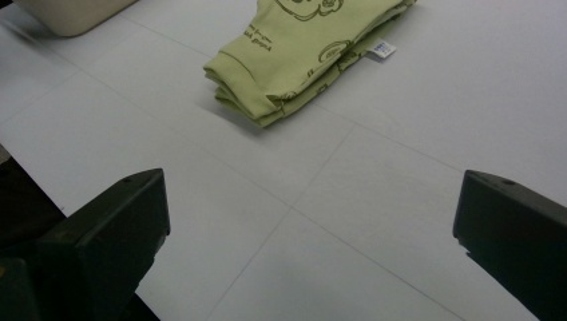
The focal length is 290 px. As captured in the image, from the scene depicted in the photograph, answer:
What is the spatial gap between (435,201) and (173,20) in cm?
35.7

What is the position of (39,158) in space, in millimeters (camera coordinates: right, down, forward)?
(-225, -1, 266)

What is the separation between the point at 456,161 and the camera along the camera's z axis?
21.5 cm

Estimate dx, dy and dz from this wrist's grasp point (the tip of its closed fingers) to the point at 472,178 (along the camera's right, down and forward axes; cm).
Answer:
(4.7, -0.1, -2.7)

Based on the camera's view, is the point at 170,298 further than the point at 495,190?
Yes

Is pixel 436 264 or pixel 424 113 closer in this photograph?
pixel 436 264

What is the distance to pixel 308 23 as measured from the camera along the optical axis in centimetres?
28.1

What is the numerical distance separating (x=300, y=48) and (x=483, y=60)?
0.169 metres

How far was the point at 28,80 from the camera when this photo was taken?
0.332m

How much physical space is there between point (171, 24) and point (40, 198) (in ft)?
0.787

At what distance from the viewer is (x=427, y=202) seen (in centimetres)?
20.1

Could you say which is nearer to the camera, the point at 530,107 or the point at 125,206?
the point at 125,206

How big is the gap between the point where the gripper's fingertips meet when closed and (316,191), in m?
0.106

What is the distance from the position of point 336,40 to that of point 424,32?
0.104 m

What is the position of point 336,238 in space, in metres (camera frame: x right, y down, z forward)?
(0.036, 0.053, 0.196)

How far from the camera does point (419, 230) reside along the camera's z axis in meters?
0.192

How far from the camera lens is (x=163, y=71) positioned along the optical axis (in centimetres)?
31.3

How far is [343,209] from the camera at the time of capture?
0.676ft

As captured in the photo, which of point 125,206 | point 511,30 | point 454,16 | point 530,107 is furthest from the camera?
point 454,16

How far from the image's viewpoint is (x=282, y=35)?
274mm

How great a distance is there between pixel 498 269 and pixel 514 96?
0.226m

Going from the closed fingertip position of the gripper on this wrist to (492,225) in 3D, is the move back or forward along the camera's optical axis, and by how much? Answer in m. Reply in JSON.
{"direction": "back", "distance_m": 0.034}

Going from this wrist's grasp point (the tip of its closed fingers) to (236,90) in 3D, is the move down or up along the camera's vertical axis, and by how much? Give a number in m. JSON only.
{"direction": "up", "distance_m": 0.063}

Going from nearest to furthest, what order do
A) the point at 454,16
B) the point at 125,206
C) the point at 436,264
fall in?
1. the point at 125,206
2. the point at 436,264
3. the point at 454,16

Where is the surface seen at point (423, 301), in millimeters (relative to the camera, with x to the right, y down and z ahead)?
(82, 83, 169)

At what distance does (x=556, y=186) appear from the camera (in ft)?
0.641

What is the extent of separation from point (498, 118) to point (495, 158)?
40mm
